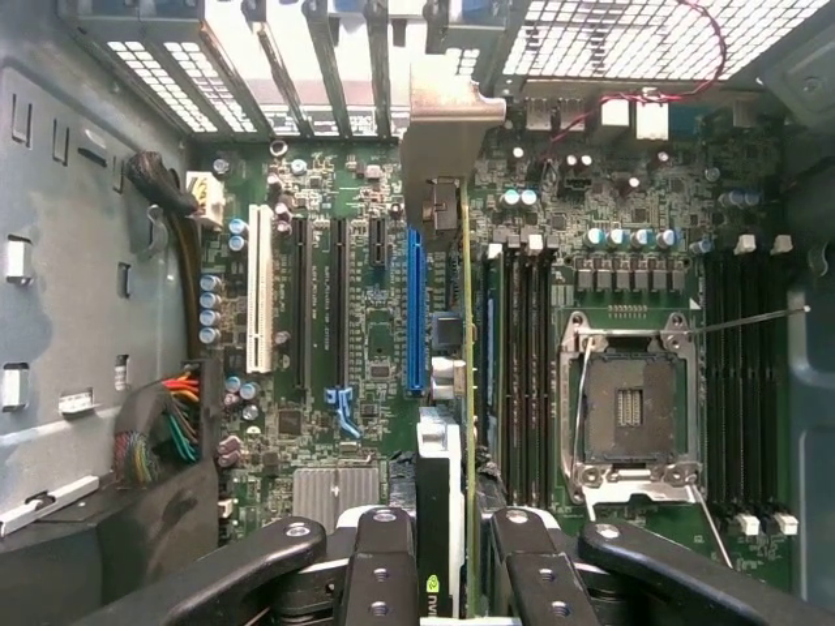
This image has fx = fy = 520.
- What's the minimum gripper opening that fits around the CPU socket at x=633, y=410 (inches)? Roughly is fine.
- ~3 in
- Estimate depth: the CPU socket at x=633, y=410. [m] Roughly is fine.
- ~0.28 m
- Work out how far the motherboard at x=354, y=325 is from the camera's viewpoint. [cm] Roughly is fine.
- ~28 cm
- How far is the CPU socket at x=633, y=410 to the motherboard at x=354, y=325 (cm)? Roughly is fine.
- ~16 cm
